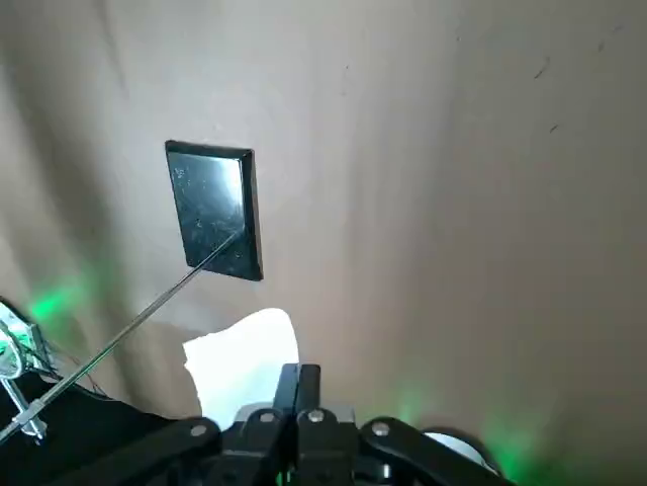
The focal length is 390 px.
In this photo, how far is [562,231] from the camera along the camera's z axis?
43.9 centimetres

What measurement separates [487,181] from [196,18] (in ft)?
1.27

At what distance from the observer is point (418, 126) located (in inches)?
17.13

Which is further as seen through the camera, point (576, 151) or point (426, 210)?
point (426, 210)

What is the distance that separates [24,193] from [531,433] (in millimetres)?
954

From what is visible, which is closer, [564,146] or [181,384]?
[564,146]

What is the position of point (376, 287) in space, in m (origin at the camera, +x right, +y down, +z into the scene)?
(0.073, 0.060, 0.557)

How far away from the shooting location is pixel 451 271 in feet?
1.67

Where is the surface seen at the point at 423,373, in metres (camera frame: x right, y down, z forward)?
(0.153, 0.200, 0.607)

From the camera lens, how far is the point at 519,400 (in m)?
0.57

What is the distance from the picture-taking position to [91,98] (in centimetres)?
55.9

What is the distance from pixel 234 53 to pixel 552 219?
0.41 metres

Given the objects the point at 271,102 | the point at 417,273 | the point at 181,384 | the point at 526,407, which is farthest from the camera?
the point at 181,384

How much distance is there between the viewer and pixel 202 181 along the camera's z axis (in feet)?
1.79

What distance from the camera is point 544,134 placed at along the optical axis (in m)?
0.40

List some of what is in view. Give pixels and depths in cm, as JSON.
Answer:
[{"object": "filter paper", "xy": [242, 359], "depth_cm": 17.4}]

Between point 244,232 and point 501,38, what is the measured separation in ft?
1.28

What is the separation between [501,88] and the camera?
15.41 inches
